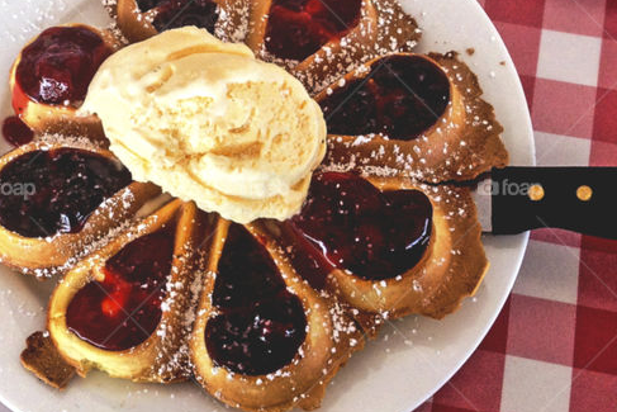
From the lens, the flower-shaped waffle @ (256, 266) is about 640mm away.
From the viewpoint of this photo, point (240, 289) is 635mm away.
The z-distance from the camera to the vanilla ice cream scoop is 637mm.
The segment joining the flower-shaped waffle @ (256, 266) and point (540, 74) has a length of 177mm.
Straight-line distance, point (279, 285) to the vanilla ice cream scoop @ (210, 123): 71mm.
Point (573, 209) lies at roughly 646mm from the camera.
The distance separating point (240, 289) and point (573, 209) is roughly 142mm.
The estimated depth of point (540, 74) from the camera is 726mm.
